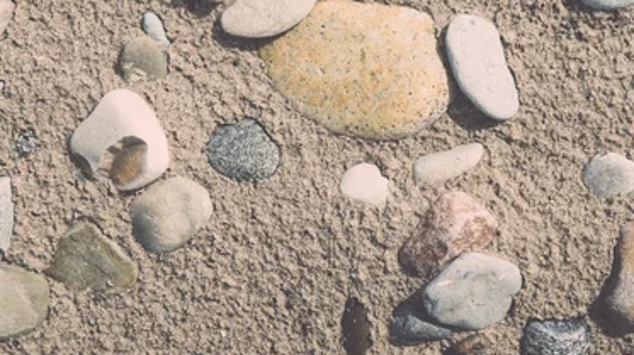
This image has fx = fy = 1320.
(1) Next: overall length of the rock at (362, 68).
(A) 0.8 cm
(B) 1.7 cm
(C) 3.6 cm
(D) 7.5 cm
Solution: D
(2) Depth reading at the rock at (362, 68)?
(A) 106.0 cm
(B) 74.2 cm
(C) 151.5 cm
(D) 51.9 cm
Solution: D
